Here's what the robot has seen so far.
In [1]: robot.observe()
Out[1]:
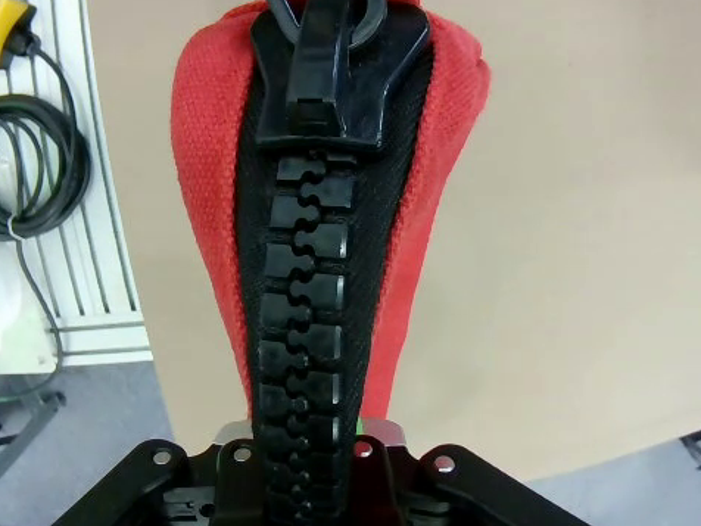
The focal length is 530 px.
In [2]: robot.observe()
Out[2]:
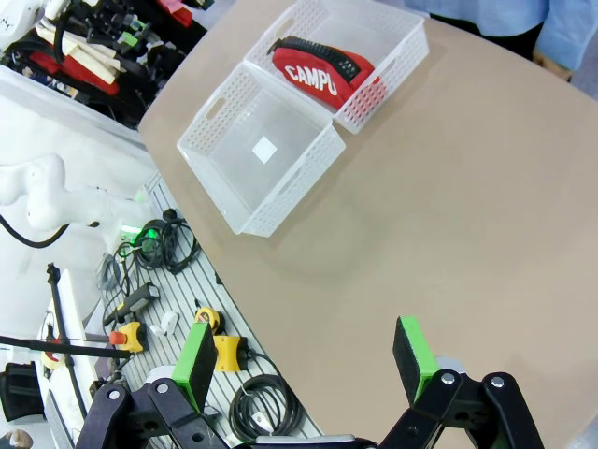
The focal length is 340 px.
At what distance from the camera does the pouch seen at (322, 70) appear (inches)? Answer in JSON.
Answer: {"answer_in": 18.6}
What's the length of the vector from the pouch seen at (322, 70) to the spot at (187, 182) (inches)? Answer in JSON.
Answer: {"answer_in": 15.4}
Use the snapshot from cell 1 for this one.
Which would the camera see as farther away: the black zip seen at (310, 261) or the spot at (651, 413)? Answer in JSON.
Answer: {"answer": "spot at (651, 413)"}
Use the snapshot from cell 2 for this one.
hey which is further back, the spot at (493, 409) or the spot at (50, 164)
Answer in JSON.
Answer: {"answer": "spot at (50, 164)"}
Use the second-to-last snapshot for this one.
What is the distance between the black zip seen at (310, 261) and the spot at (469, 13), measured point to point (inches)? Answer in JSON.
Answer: {"answer_in": 12.5}
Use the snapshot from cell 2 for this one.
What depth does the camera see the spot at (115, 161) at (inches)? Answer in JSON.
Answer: {"answer_in": 71.5}
